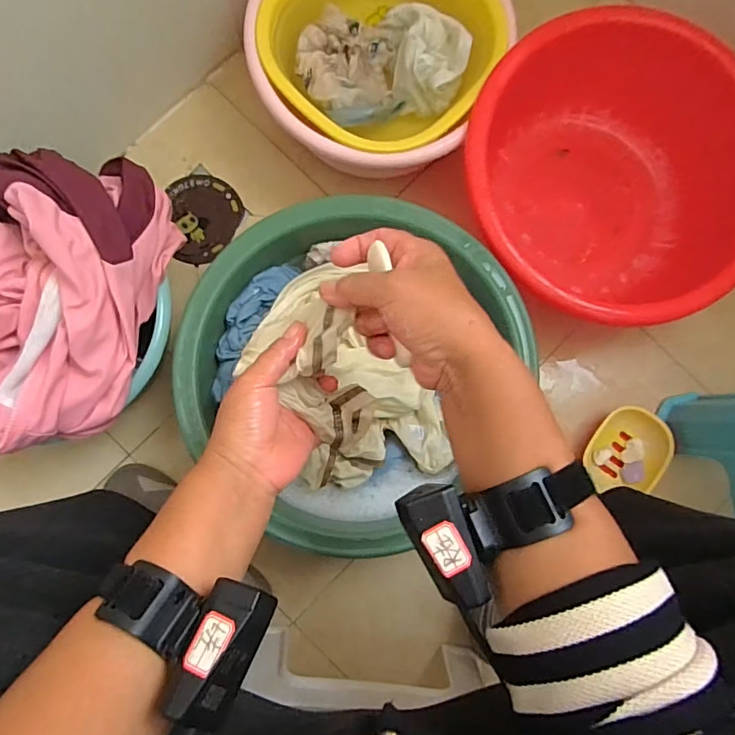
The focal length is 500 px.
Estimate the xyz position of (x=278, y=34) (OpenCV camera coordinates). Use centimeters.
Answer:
(-10.6, -38.9, 62.0)

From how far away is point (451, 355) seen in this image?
29.0cm

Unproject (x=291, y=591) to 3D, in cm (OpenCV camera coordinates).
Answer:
(-9.8, 28.8, 60.8)

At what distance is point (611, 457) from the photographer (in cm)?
66.0

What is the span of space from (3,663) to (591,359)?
693 mm

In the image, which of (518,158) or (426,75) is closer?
(426,75)

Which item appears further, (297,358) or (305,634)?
(305,634)

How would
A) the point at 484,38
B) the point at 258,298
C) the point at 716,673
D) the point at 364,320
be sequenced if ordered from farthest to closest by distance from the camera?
the point at 484,38
the point at 258,298
the point at 364,320
the point at 716,673

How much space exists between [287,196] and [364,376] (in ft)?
1.09

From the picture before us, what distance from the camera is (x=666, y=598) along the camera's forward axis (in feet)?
0.81

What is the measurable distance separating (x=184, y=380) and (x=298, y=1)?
46.6 centimetres

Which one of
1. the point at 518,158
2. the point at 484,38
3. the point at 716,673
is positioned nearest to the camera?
the point at 716,673

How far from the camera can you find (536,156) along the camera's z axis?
0.72 meters

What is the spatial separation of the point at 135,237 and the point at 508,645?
488 mm

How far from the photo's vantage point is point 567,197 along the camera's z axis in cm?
72.3

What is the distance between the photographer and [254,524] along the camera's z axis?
0.32m

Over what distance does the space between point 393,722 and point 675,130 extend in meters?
0.75

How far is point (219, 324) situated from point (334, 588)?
1.183ft

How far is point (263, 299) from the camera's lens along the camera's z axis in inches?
22.57

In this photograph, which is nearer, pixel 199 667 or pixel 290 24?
pixel 199 667

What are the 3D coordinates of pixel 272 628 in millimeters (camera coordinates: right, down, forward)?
(-117, 322, 581)

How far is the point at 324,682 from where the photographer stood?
1.642 ft

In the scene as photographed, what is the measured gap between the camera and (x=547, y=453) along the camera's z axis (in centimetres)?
27.2
